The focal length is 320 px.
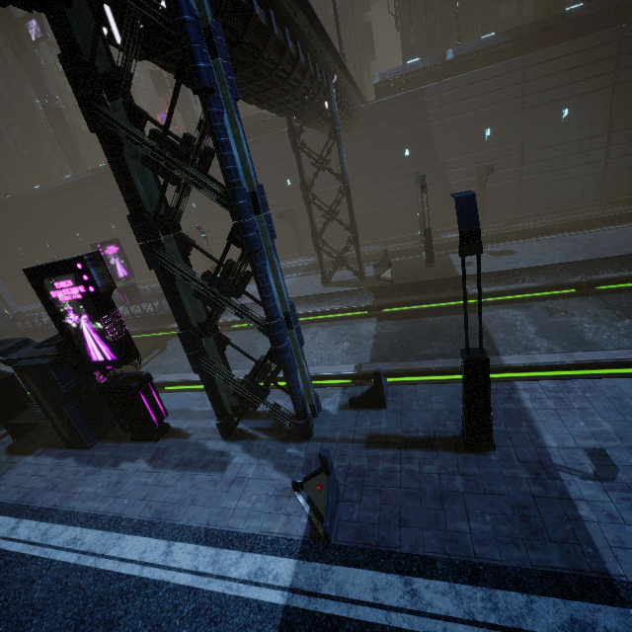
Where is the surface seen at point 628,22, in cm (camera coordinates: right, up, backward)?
(2213, 2080, -2238)

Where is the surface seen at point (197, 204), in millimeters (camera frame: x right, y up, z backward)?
(-13374, 12590, -35812)

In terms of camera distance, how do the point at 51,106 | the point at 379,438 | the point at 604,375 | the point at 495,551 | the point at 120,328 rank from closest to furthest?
1. the point at 495,551
2. the point at 379,438
3. the point at 120,328
4. the point at 604,375
5. the point at 51,106

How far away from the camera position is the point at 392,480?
23.4ft

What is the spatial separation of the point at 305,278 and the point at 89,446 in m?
17.2

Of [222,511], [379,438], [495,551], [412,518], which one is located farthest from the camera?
[379,438]

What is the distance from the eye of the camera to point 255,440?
9.28 metres

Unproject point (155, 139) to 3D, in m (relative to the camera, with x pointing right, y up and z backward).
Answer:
(-3.23, 3.55, -6.37)

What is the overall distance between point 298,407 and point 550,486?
5.64 m

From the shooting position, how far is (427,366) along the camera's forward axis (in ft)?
37.3

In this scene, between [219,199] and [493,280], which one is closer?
[219,199]

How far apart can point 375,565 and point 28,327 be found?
36.7 m

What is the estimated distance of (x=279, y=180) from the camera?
107ft

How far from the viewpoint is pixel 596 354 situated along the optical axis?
10.0 m

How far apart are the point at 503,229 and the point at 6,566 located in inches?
1220

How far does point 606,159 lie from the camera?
1008 inches

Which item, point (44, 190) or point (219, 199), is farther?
point (44, 190)

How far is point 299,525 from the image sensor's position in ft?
21.8

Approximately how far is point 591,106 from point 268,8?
28570 millimetres

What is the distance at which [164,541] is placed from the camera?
22.9 ft

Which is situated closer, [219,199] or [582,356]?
[219,199]

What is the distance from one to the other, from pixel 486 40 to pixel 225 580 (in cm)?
3606

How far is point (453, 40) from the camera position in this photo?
32000mm
